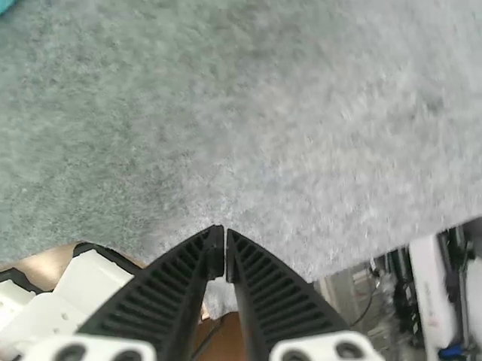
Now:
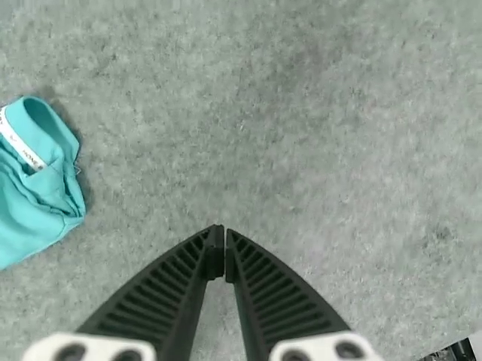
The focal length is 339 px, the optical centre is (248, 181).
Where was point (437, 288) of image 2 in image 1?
[418, 171]
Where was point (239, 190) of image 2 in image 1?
[183, 13]
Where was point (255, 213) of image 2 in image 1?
[205, 50]
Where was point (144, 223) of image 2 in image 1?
[43, 46]
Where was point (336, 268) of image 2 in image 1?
[304, 136]
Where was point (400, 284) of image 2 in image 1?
[376, 163]
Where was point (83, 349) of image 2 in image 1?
on the gripper
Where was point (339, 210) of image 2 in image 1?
[315, 60]
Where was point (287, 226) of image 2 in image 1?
[246, 74]
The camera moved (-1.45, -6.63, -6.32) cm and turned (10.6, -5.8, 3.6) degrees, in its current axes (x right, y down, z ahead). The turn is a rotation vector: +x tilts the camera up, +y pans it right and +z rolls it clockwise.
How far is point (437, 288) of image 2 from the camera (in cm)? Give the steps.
Same point in image 1: (418, 171)
Lens distortion: small
Without the rotation = (418, 171) rotated by (-10.6, 5.8, -3.6) degrees = (466, 223)
Shift in y = 223 − 288 = -65 px
Pixels from centre = 223 − 181 = 42 px
Depth = (focal length × move down − pixels from centre × move ahead) ÷ shift = (339 × (-6.63) − 42 × (-6.32)) ÷ (-65) = (-2247.57 − (-265.44)) ÷ (-65) = -1982.13 ÷ (-65) = 30.5 cm
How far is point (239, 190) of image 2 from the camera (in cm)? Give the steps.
Same point in image 1: (183, 13)
Lens distortion: small
Without the rotation = (183, 13) rotated by (-10.6, 5.8, -3.6) degrees = (214, 90)
Shift in y = 90 − 190 = -100 px
Pixels from centre = 90 − 181 = -91 px
Depth = (focal length × move down − pixels from centre × move ahead) ÷ shift = (339 × (-6.63) − (-91) × (-6.32)) ÷ (-100) = (-2247.57 − 575.12) ÷ (-100) = -2822.69 ÷ (-100) = 28.2 cm
